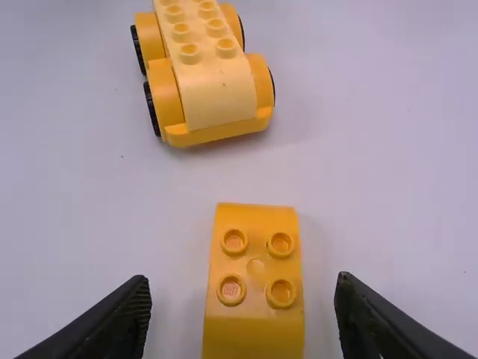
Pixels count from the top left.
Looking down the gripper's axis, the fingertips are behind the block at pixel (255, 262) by 0.6 centimeters.
